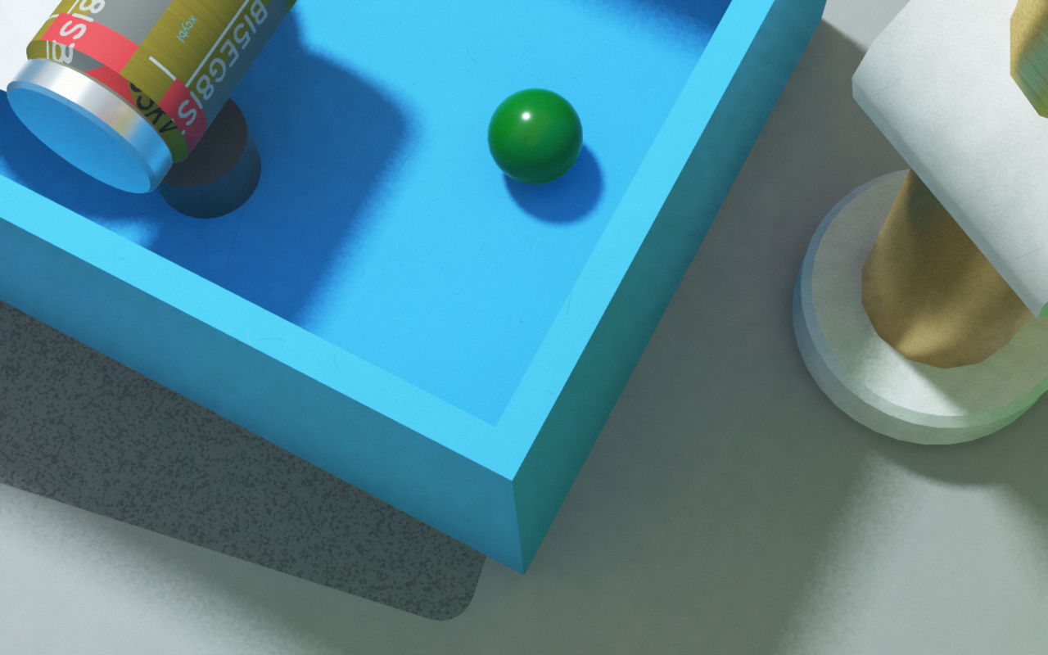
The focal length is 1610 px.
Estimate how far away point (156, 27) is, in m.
0.619
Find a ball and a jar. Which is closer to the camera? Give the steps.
Ball: at (535, 136), depth ≈ 70.0 cm
Jar: at (137, 79), depth ≈ 61.3 cm
Comparison: 61.3 < 70.0
Closer: jar
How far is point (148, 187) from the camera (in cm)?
64.4
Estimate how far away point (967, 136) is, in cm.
50.1
